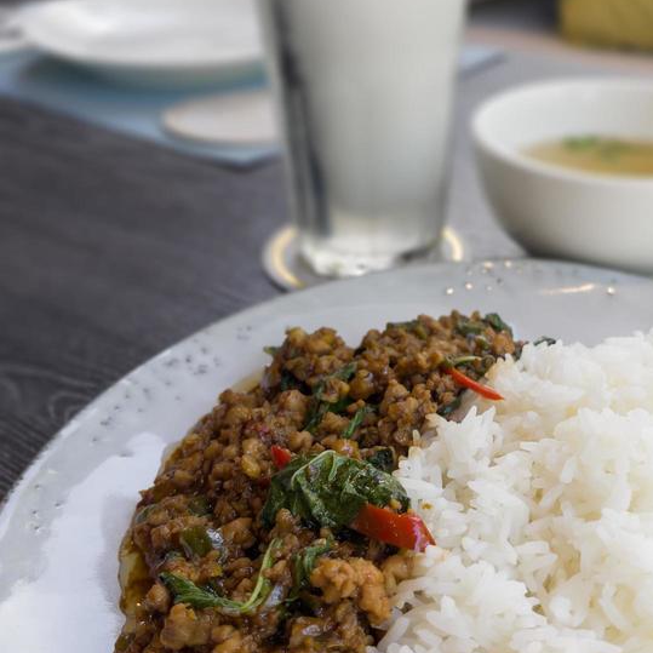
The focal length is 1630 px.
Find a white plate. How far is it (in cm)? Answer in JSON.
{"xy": [152, 33], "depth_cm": 83.7}
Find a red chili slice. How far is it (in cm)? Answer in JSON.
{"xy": [393, 527], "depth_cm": 46.8}
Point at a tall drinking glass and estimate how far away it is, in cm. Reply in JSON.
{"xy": [361, 39], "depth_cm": 58.9}
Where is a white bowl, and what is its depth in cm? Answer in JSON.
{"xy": [620, 200], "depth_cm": 57.7}
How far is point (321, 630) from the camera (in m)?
0.450
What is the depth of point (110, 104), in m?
0.784
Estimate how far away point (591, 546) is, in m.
0.464
